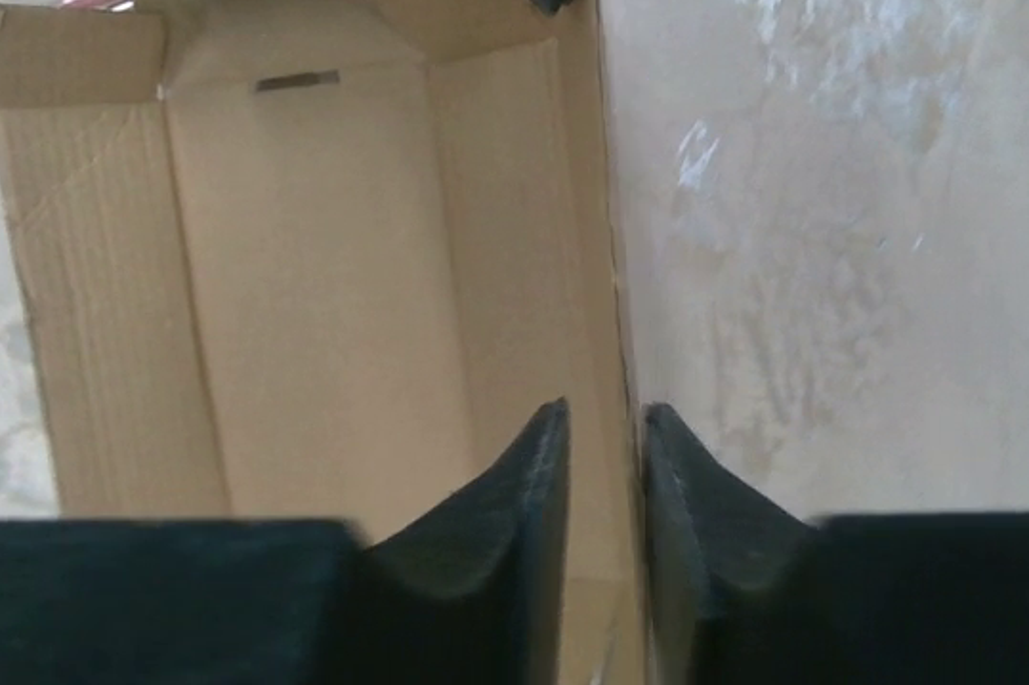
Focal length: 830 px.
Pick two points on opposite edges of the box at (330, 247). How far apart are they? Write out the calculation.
Actual span ≈ 18.3 cm
Edge pixels: (18, 272), (610, 226)
Span in pixels = √((610 − 18)² + (272 − 226)²) = 594 px
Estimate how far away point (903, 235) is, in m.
0.29
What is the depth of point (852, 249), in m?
0.29
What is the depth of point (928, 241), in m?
0.29
